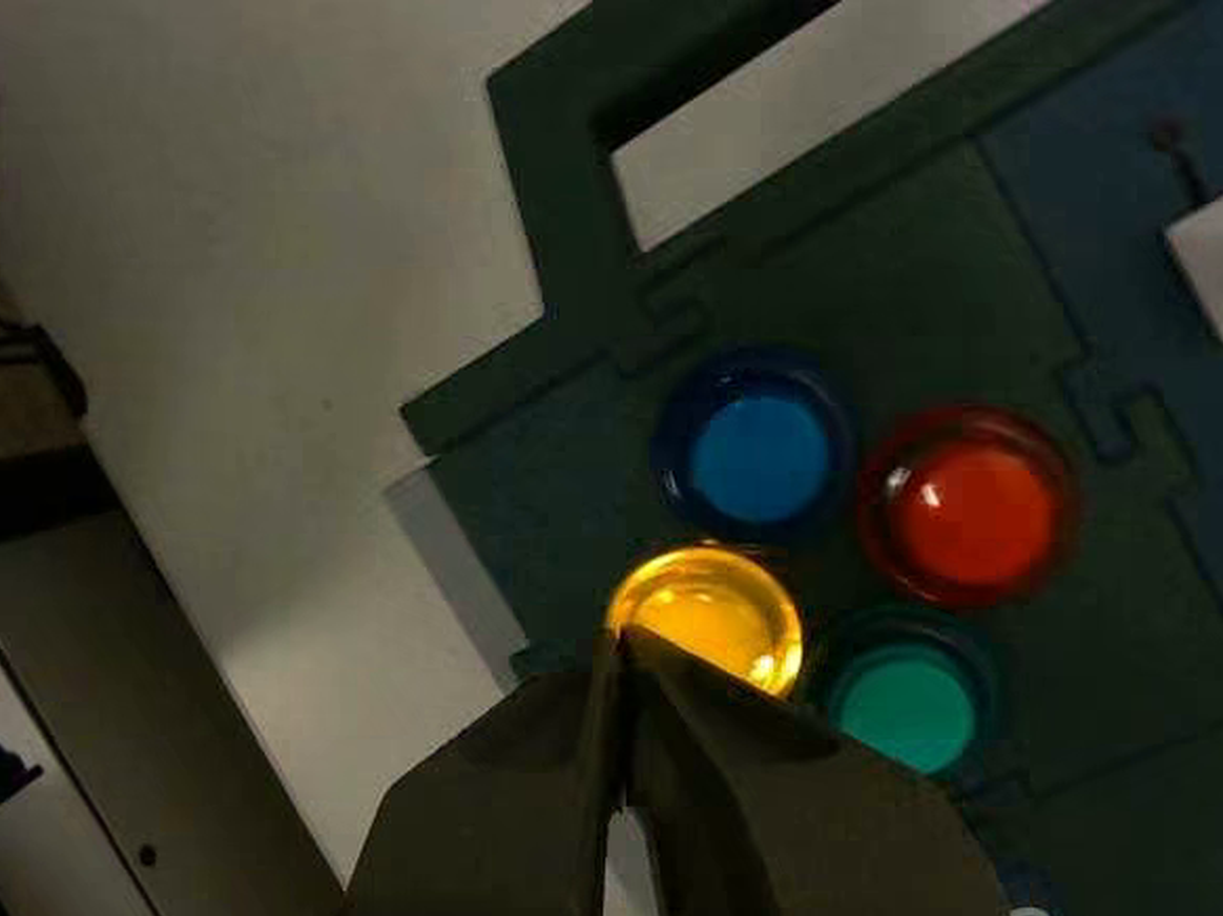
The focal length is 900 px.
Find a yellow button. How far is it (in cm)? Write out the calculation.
Position in the image: (709, 618)
Endpoints: (624, 577), (804, 642)
Size in pixels = sqrt((804 - 624)^2 + (642 - 577)^2) = 191 px
Real size: about 3.1 cm
Distance from the camera = focal length * real size / size in pixels = 900 * 3.1 / 191 = 14.6 cm
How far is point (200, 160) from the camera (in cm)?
23.9
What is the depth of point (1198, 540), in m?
0.134
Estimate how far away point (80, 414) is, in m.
0.261
